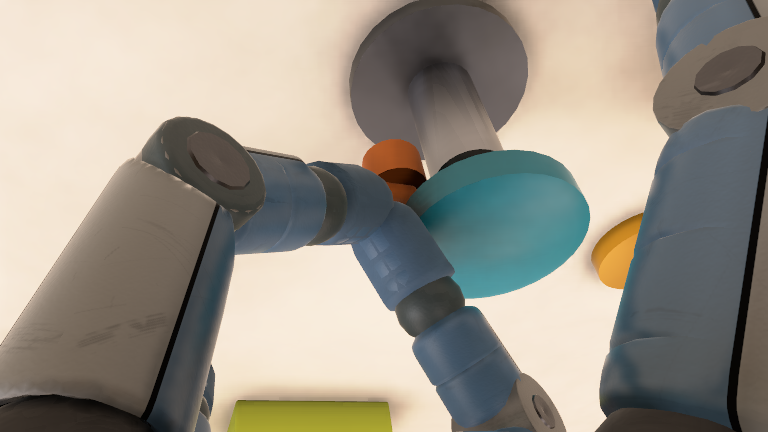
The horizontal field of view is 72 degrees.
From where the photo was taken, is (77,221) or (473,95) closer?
(473,95)

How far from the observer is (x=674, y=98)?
0.08 m

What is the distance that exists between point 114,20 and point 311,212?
0.14 meters

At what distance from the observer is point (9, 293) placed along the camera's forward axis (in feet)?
0.96

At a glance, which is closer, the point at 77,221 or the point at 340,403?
the point at 77,221

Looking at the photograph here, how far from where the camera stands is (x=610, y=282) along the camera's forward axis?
34.7cm

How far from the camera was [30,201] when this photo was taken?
24.7 cm

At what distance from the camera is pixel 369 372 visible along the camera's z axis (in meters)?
0.42

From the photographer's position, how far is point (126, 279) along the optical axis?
62 mm

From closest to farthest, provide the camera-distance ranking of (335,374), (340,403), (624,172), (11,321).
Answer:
(624,172) → (11,321) → (335,374) → (340,403)

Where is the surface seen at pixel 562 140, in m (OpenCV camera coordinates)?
(0.090, -0.038, 0.265)

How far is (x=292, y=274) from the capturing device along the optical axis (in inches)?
12.37

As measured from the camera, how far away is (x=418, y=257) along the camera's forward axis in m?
0.14

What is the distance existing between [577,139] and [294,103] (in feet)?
0.47

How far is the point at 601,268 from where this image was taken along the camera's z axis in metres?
0.33

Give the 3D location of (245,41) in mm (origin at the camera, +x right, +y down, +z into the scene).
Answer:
(-54, -68, 204)

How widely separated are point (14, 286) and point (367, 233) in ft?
0.82

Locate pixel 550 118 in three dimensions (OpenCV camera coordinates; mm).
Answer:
(80, -47, 254)

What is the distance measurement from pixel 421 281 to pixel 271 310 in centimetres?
22.2

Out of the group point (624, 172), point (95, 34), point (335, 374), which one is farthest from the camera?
point (335, 374)

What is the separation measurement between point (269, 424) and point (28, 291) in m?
0.20

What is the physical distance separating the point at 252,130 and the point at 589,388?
1.385ft
